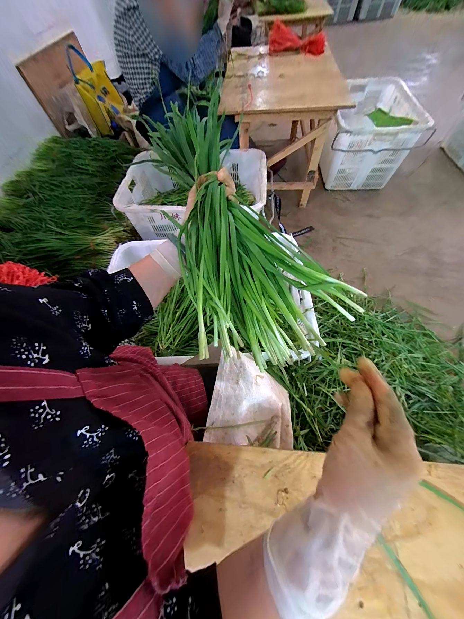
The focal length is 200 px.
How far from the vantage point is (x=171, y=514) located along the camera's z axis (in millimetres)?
201

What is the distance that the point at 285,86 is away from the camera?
1009 mm

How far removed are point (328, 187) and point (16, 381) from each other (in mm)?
1836

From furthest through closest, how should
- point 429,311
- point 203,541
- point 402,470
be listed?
point 429,311
point 203,541
point 402,470

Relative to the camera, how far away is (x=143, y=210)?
0.868m

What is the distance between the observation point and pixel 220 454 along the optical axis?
329 millimetres

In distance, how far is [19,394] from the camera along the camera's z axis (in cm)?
15.3

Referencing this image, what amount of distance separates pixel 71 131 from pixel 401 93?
2.423 meters

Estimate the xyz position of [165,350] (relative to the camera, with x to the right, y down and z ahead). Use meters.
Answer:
(-0.220, 0.137, 0.657)

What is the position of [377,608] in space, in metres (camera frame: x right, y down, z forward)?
(0.184, 0.378, 0.251)

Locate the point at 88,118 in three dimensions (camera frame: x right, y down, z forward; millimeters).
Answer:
(-1086, -1447, 1499)

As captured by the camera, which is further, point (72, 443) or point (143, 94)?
point (143, 94)

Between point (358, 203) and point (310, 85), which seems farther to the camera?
point (358, 203)

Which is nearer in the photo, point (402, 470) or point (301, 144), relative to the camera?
point (402, 470)

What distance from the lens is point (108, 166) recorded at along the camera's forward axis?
1.283 meters

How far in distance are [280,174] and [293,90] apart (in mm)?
755

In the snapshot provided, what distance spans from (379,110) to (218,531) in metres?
2.566

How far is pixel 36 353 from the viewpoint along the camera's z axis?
6.73 inches

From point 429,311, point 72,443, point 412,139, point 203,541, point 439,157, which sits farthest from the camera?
point 439,157

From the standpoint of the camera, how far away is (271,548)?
0.175 metres

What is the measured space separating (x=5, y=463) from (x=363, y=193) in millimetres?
1952

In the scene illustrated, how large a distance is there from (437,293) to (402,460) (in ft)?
4.303

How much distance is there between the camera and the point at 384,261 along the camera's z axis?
45.29 inches
